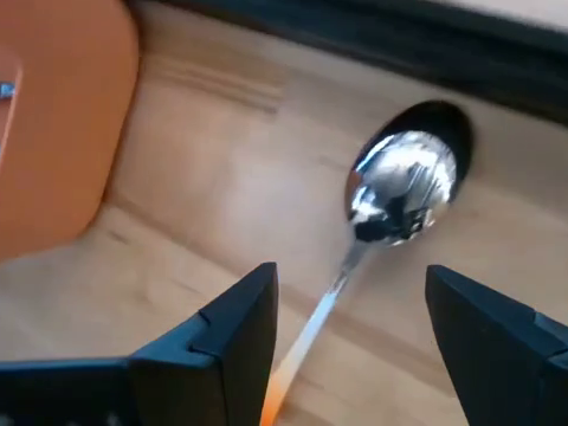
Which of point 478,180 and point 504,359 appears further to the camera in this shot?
point 478,180

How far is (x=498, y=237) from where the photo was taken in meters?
0.12

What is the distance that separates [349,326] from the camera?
140 mm

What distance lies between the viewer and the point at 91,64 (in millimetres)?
154

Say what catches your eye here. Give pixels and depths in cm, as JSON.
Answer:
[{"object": "orange-handled spoon", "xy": [395, 195], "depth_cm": 11.7}]

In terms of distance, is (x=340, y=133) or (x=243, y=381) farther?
(x=340, y=133)

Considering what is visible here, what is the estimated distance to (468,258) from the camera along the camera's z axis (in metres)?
0.12

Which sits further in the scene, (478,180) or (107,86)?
(107,86)

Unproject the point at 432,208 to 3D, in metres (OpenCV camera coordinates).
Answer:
(0.046, -0.001, 0.116)

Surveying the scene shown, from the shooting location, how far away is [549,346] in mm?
58

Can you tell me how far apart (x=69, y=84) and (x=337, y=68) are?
0.10 m

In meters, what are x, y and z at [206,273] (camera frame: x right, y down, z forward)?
(-0.032, 0.026, 0.168)

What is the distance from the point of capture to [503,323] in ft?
0.22

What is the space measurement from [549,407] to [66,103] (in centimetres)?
16.9

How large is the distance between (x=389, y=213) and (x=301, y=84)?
0.06m

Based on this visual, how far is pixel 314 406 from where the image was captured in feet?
0.48

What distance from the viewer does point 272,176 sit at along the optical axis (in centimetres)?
15.2

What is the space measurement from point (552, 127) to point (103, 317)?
20.4cm
